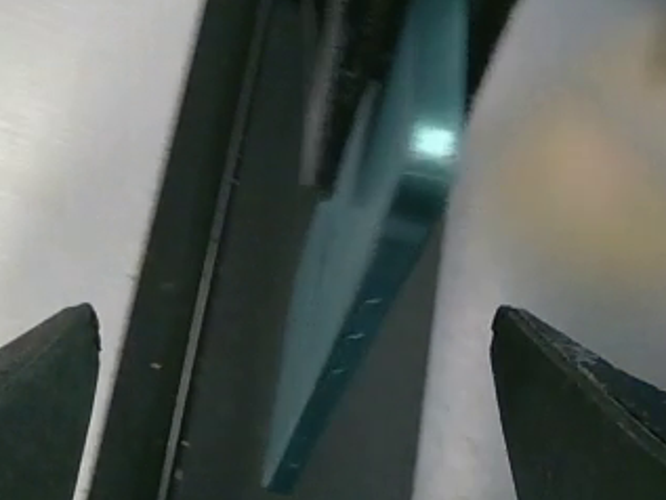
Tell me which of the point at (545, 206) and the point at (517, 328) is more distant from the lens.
The point at (545, 206)
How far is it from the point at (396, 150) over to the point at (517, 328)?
Around 0.041 m
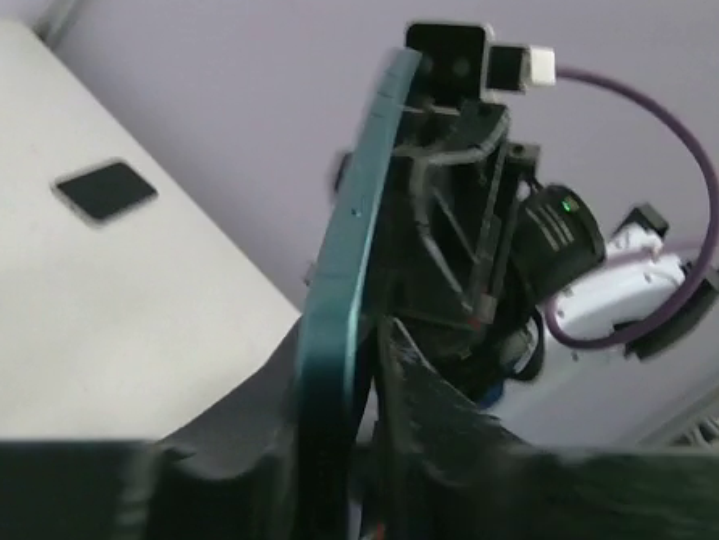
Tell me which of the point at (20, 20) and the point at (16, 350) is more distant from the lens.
The point at (20, 20)
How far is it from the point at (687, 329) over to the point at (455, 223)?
Around 0.386 m
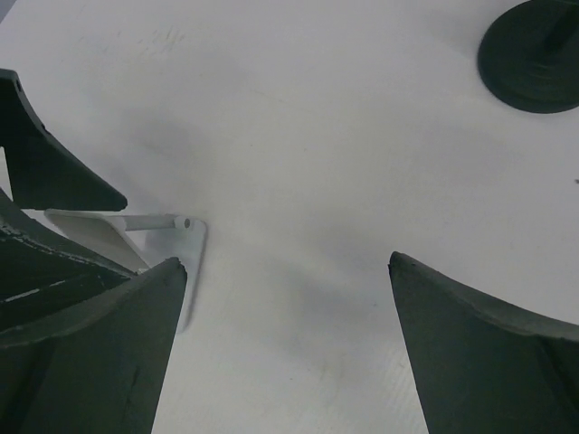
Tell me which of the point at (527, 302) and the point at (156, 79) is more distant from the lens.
The point at (156, 79)
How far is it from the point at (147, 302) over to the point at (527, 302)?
Around 0.294 m
